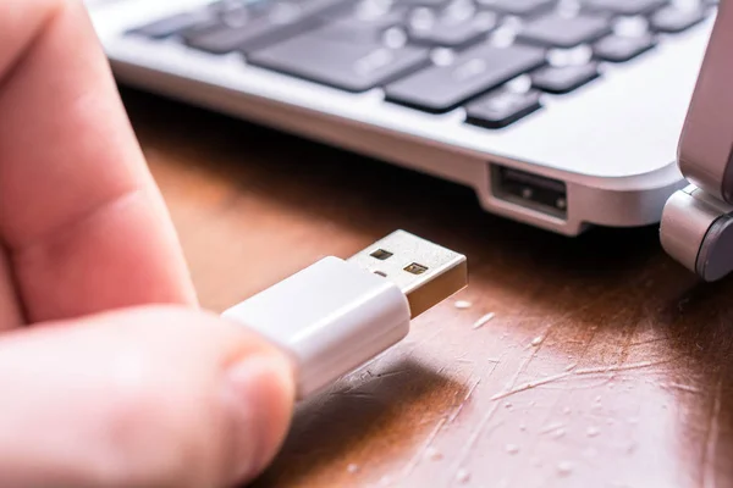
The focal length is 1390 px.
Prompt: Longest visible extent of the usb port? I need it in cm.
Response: 1.3 cm.

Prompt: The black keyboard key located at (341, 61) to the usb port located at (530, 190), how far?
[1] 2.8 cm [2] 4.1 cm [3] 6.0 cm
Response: [3] 6.0 cm

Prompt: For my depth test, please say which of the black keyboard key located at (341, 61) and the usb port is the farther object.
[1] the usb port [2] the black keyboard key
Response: [2] the black keyboard key

